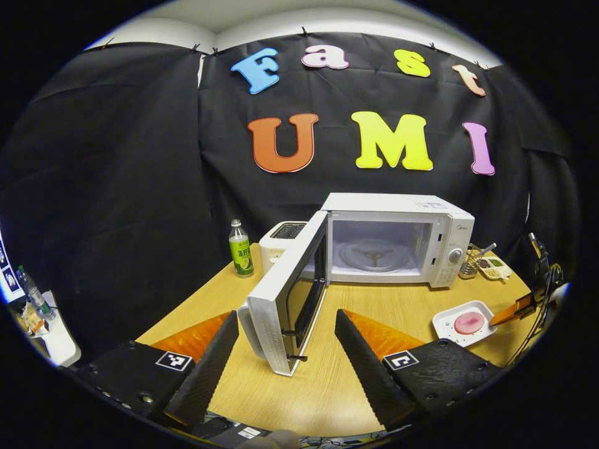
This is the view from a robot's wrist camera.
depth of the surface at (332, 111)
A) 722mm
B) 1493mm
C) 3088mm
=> A
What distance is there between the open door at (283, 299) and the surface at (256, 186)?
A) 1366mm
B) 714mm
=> B
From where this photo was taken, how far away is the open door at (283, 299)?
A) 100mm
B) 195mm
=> B
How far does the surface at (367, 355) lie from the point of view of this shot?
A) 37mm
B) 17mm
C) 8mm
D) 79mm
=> D
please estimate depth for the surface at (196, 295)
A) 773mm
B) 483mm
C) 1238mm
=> B
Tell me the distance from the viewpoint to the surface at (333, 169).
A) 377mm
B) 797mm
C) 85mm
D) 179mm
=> B
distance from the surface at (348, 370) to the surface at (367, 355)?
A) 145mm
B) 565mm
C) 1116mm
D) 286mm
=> D
